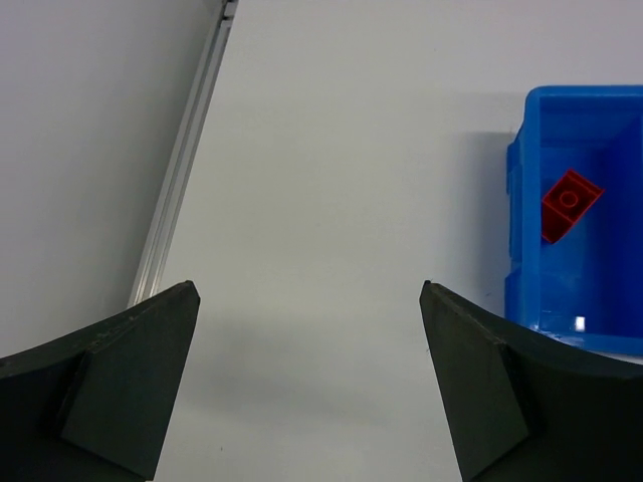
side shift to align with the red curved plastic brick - Right by 21 centimeters.
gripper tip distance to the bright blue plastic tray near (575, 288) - 29 centimeters.
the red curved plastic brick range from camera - 32 centimeters.
